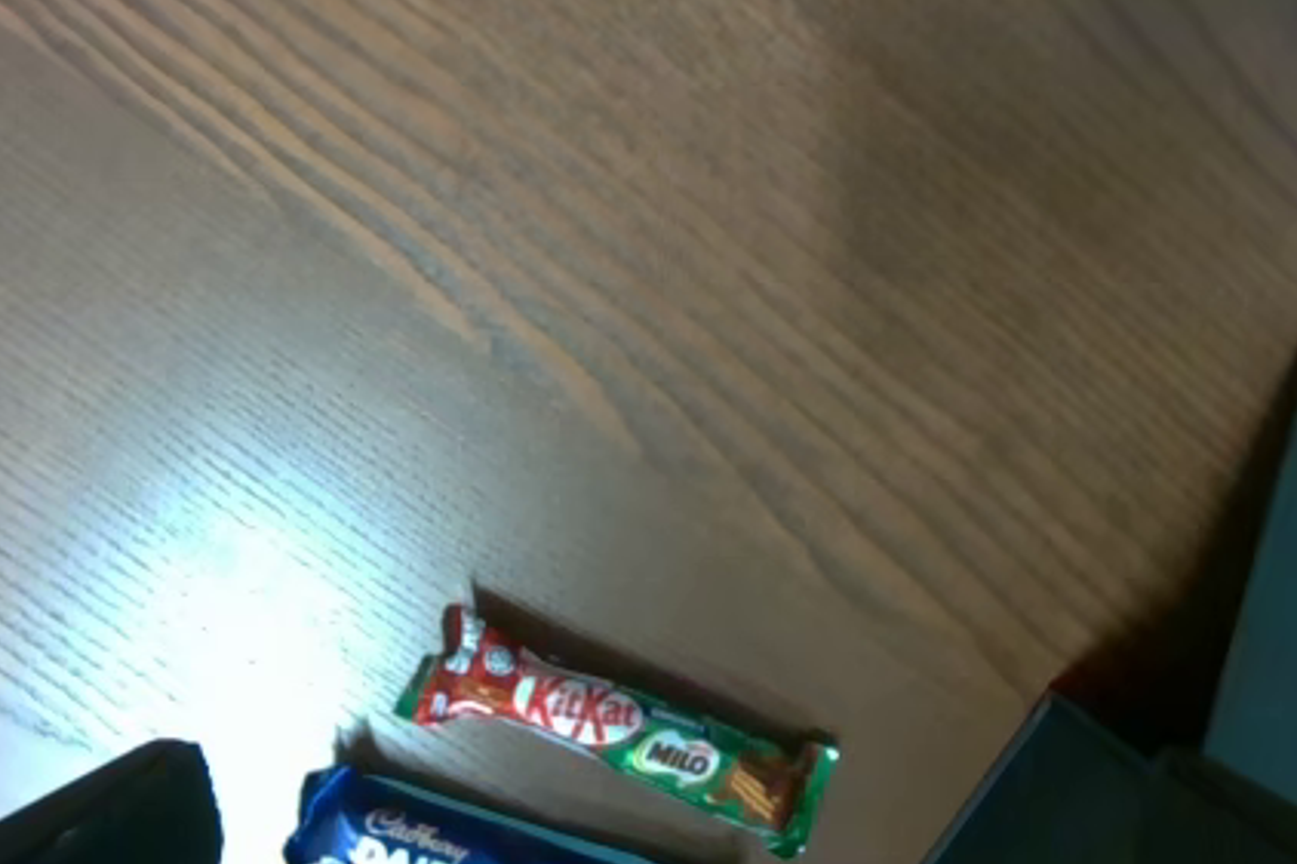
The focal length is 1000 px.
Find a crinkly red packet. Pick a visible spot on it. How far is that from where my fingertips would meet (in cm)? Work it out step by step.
Where the fingertips would meet: at (655, 797), depth: about 9.5 cm
Crinkly red packet: at (723, 767), depth: about 31.6 cm
Forward = object depth - fingertip depth = 31.6 - 9.5 = 22.1 cm
Right of the fingertips: about 2.0 cm
Down from the fingertips: about 6.9 cm
Distance = sqrt(forward^2 + right^2 + down^2) = sqrt(22.1^2 + 2.0^2 + 6.9^2) = 23.2 cm
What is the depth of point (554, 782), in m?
0.339
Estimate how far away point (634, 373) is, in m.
0.323
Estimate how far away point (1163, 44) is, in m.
0.321
